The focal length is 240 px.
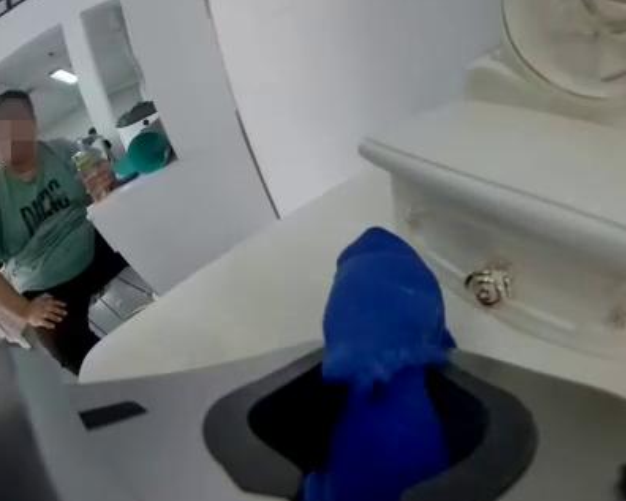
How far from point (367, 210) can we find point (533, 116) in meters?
0.168

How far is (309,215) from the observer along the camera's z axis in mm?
253

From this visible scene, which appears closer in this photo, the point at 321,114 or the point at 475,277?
the point at 475,277

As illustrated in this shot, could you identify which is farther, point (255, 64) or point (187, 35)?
point (187, 35)

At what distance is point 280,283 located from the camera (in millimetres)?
194

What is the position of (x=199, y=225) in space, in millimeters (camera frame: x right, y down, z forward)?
(-438, -90, 918)

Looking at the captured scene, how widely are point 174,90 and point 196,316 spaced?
0.797 metres

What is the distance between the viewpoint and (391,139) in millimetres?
115

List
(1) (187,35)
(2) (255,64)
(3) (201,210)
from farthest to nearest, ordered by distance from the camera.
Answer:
(3) (201,210) > (1) (187,35) > (2) (255,64)

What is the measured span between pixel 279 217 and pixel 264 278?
91.5 cm

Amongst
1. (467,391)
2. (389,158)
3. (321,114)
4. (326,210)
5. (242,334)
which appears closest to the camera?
(467,391)

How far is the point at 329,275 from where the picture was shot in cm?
18.4

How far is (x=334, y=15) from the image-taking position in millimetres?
244

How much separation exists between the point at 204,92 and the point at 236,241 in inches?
22.80

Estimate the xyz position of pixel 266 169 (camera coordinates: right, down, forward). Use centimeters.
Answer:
(-18.0, -29.4, 87.0)

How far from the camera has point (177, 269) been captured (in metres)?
0.946

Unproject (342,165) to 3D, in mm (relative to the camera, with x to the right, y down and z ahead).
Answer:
(52, -165, 441)

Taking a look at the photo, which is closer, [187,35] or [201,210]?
[187,35]

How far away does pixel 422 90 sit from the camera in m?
0.214

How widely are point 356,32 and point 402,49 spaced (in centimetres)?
8.1

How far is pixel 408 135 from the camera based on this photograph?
0.376ft

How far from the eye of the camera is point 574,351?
0.252ft

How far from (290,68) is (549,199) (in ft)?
1.662
